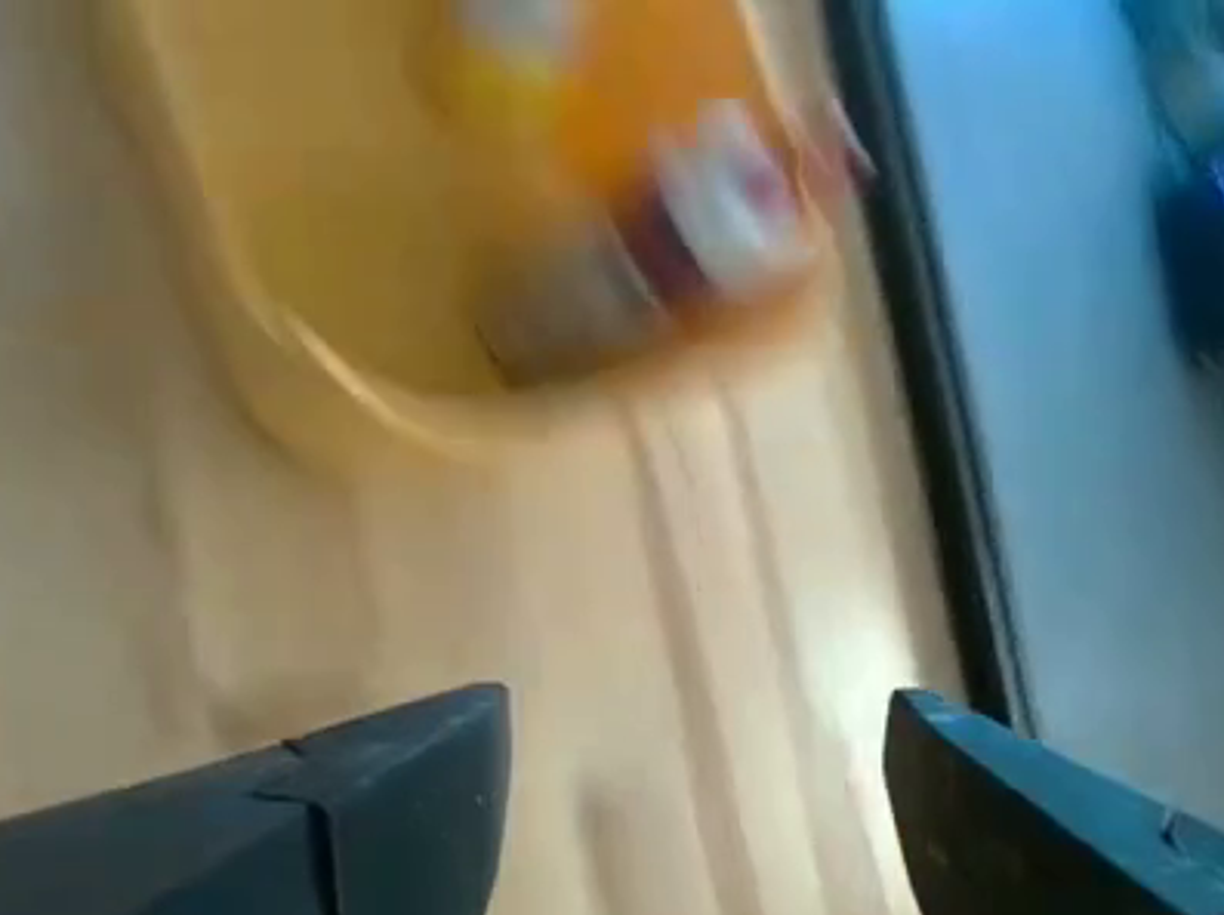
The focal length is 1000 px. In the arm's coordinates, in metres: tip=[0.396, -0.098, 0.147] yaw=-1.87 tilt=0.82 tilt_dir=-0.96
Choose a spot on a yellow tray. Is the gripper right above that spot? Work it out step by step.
Yellow tray: at (322, 170)
Spot straight below the gripper: (296, 770)
Offset right in the picture ≈ -0.009 m, after correcting for the viewing angle (in raw pixels, the point is right of the landing spot)
Offset up in the picture ≈ 0.154 m
Picture right, in the arm's axes = (cos(yaw), sin(yaw)) = (cos(-1.87), sin(-1.87)) = (-0.295, -0.956)
Picture up, in the arm's axes = (-sin(yaw), cos(yaw)) = (0.956, -0.295)
Move = offset right × picture right + offset up × picture up = -0.009 × (-0.295, -0.956) + 0.154 × (0.956, -0.295) = (0.150, -0.037) m
Goal = tip + move = (0.396, -0.098) + (0.150, -0.037) = (0.546, -0.135) m
Length of the move = √(0.150² + (-0.037)²) = 0.154 m
Lined up (within 0.02 m)? 0.154 ≥ 0.02, so no
